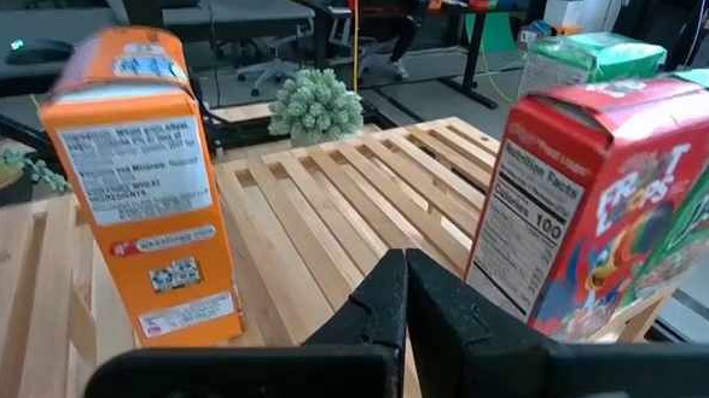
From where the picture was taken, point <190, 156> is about five inches away.
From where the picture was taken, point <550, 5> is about one hundred seventy-seven inches away.
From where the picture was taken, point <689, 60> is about one hundred eight inches away.
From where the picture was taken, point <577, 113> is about five inches away.
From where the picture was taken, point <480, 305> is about three inches away.
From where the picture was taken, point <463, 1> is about one hundred eleven inches away.
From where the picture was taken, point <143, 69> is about five inches away.
